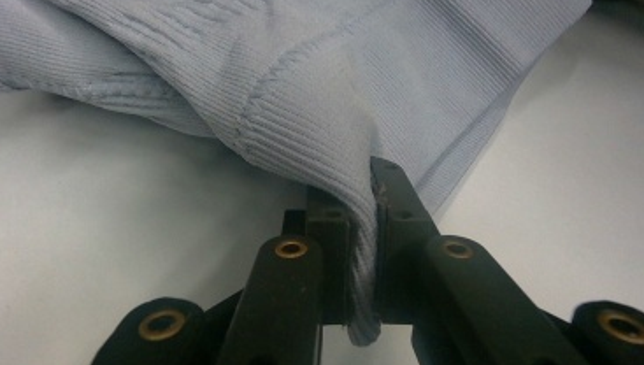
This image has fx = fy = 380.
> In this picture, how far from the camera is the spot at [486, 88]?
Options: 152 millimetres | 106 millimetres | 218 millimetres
152 millimetres
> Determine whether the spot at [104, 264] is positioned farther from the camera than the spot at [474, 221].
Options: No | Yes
No
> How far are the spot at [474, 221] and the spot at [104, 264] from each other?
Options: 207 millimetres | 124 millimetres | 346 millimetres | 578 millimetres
124 millimetres
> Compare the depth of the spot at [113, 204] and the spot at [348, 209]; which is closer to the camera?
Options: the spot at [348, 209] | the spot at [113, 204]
the spot at [348, 209]
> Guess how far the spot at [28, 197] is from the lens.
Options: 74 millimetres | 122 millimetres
122 millimetres
